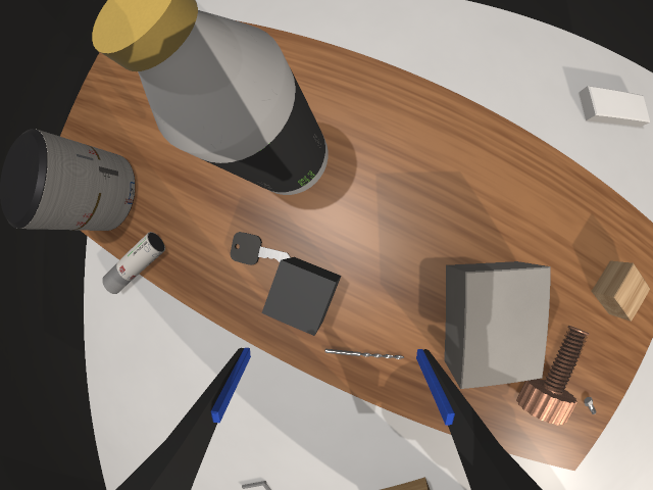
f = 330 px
Query: Is the box at (496, 322) more in the foreground than the battery at (134, 262)?
Result: yes
Query: Can you tell how far the spot at (520, 143) is from the camera? I need it in cm. Round it. Number only.
Result: 22
Query: Compare the depth of the bottle at (217, 90) and the key at (252, 249); which is closer to the camera?
Result: bottle
Query: What's the depth of the cube at (301, 294) in this frame? I need it in cm. Round it. Number only.
Result: 21
